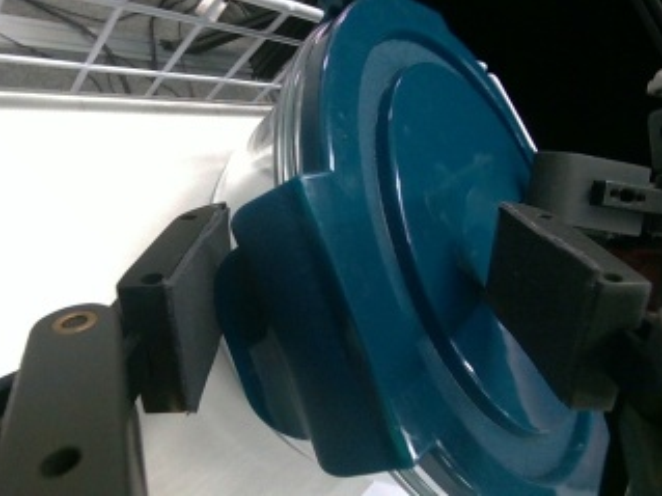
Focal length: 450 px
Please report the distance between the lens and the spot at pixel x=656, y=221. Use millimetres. 154
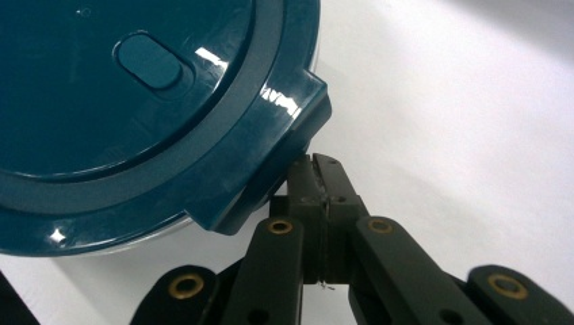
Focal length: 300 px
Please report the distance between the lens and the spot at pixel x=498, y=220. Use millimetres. 134
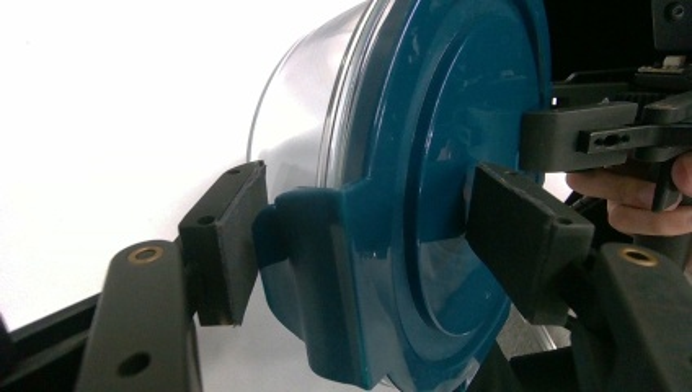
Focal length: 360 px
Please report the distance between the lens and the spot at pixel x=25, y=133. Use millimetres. 127
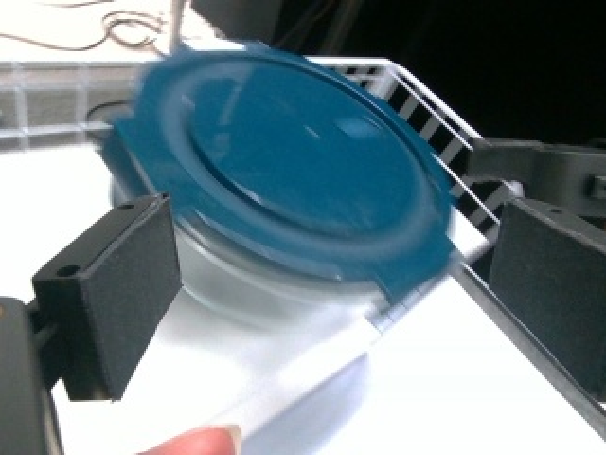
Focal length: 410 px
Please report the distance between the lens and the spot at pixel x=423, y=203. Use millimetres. 187
